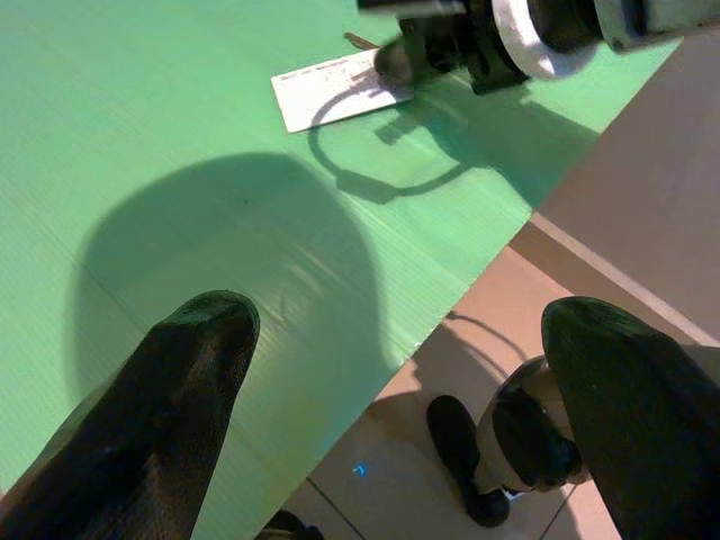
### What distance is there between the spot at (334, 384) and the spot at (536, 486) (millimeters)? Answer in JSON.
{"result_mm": 253}

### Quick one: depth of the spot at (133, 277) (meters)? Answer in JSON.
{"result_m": 0.24}

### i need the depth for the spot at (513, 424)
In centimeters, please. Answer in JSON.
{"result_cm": 38}

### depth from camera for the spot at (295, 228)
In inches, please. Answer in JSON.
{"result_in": 10}

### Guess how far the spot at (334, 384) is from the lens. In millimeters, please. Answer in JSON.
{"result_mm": 221}

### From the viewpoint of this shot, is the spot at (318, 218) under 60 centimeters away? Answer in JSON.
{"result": true}

